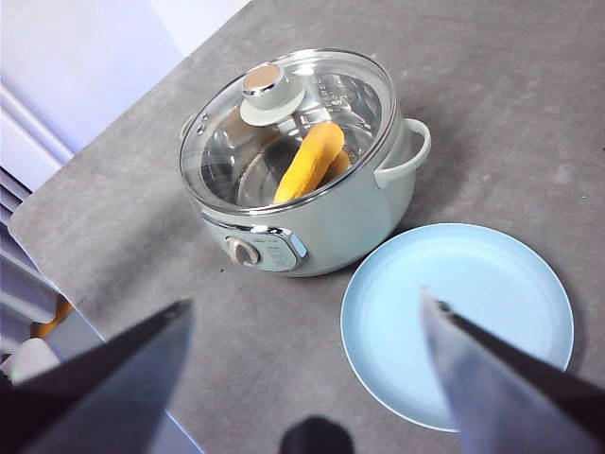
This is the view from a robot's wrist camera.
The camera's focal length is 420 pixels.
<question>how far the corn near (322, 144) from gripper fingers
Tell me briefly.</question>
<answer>375 mm from the fingertips.</answer>
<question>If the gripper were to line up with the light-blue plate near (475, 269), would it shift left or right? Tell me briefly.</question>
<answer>Right, as far as I can tell.</answer>
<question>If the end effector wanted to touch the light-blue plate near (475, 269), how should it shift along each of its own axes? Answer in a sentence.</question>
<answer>It's 164 mm right, 120 mm down and 261 mm forward in the gripper's frame.</answer>
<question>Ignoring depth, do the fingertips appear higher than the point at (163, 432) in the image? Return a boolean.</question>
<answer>True.</answer>
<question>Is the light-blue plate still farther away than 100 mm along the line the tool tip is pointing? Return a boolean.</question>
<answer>True</answer>
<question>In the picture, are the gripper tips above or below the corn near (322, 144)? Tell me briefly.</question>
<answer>In the picture, the gripper tips are below the corn near (322, 144).</answer>
